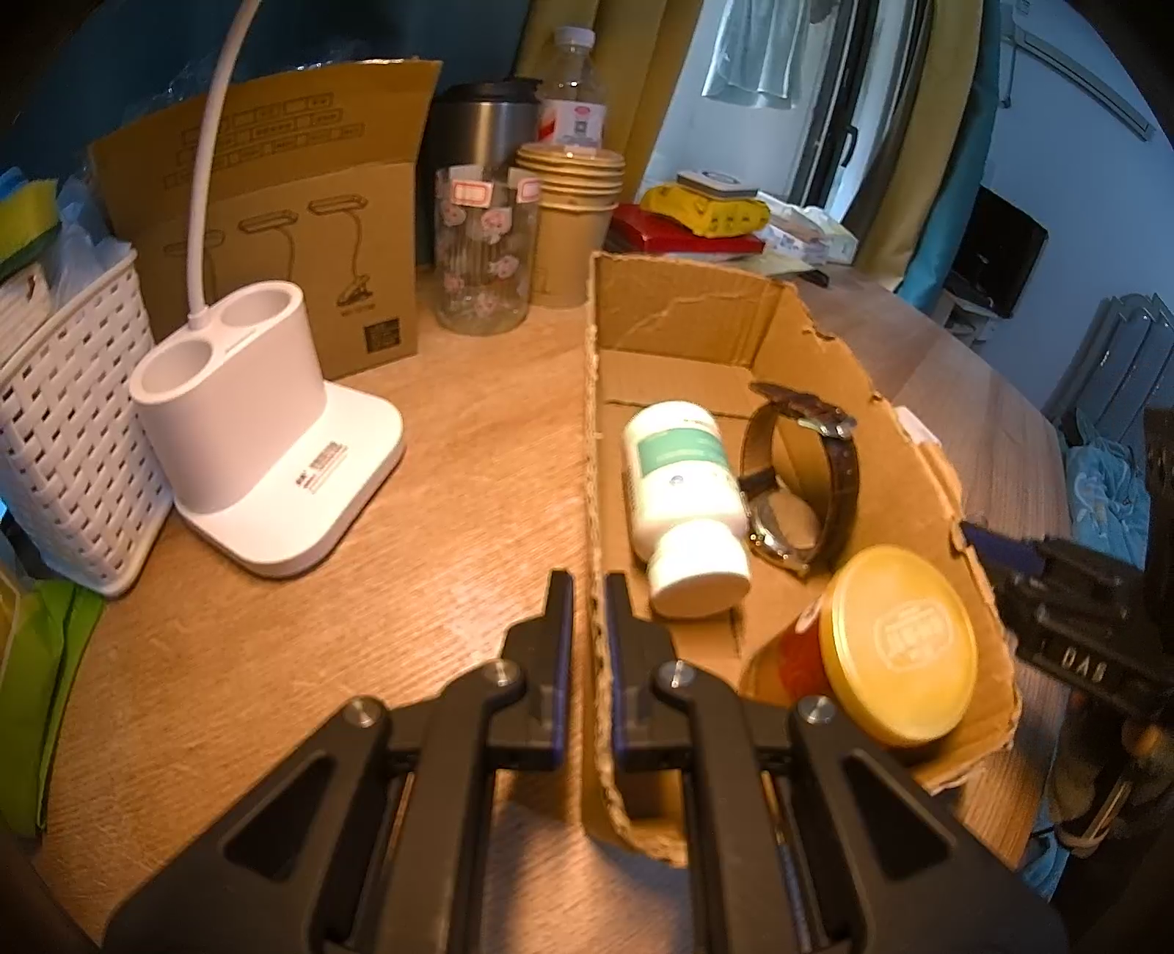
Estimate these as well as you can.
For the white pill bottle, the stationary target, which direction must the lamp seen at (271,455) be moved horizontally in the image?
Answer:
right
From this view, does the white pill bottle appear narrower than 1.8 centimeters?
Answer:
no
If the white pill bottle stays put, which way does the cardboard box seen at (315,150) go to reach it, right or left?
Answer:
right
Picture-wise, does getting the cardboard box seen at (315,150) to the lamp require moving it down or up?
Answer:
down
